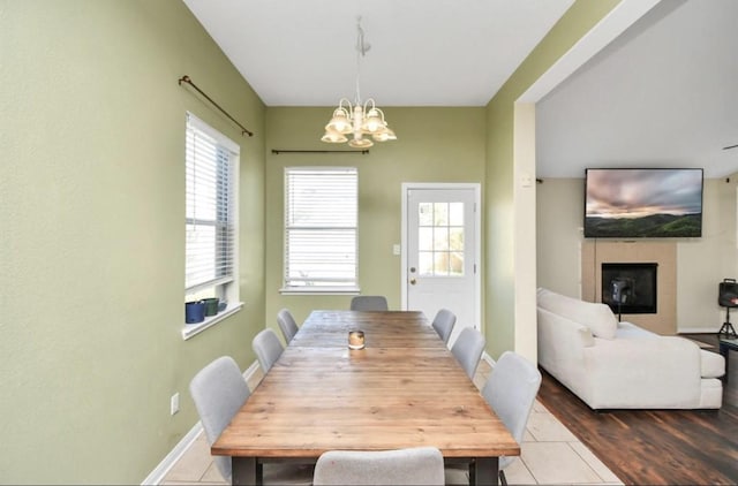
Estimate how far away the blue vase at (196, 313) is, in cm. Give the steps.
Endpoints: (195, 301), (195, 323)
True span ~ 15.7 cm
Span in pixels = 323 - 301 = 22 px
Focal length ~ 360 px
Depth = focal length * true span / span in pixels = 360 * 15.7 / 22 = 256.9 cm
